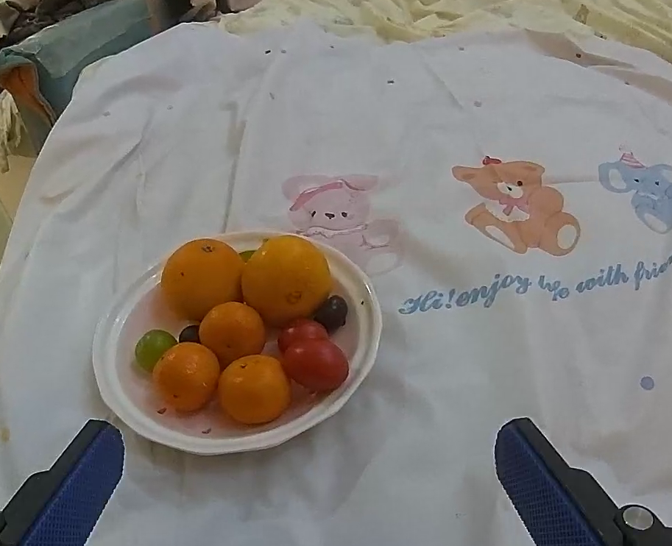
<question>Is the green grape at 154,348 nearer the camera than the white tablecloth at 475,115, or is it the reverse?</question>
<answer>green grape</answer>
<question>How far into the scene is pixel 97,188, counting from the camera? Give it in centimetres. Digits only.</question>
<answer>43.6</answer>
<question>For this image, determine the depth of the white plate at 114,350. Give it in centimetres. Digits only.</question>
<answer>28.7</answer>
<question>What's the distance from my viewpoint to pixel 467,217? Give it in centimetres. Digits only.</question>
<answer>37.3</answer>
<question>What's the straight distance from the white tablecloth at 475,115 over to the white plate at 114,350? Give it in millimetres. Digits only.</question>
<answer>454</answer>
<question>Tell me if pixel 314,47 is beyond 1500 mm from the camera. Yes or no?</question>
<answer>no</answer>
